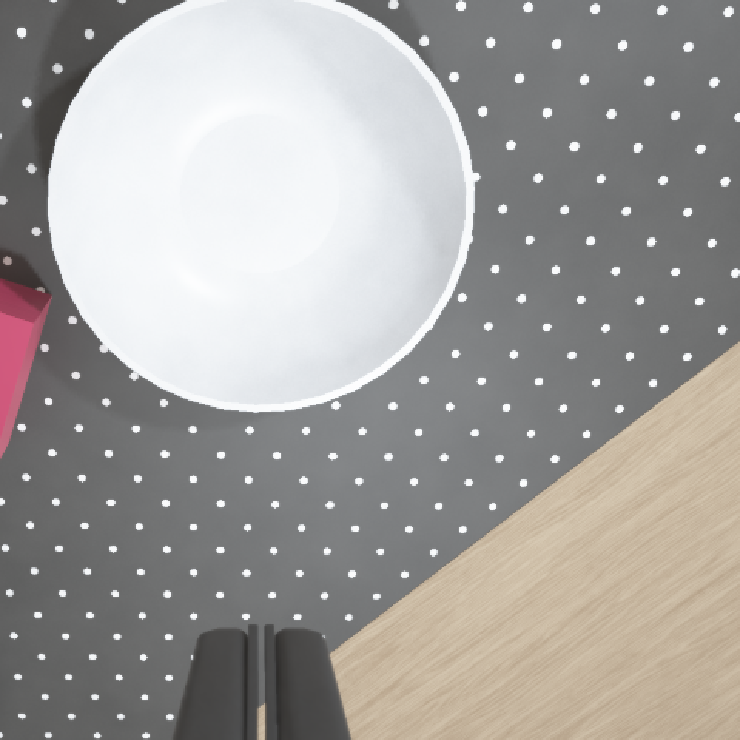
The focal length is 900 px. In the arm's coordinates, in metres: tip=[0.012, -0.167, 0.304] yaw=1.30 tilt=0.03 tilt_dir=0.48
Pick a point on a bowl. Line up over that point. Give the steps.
Bowl: pixel (261, 201)
Going straight down, the gripper lands at: (248, 214)
Error right in the image ~ 0.006 m
Error up in the image ~ 0.006 m
Image right, in the arm's axes = (cos(yaw), sin(yaw)) = (cos(1.30), sin(1.30)) = (0.267, 0.964)
Image up, in the arm's axes = (-sin(yaw), cos(yaw)) = (-0.964, 0.267)
Move = error right * image right + error up * image up = 0.006 * (0.267, 0.964) + 0.006 * (-0.964, 0.267) = (-0.004, 0.007) m
Goal = tip + move = (0.012, -0.167) + (-0.004, 0.007) = (0.008, -0.160) m
Distance to move = sqrt((-0.004)**2 + 0.007**2) = 0.008 m
Lined up before the move (within 0.02 m)? 0.008 < 0.02, so yes
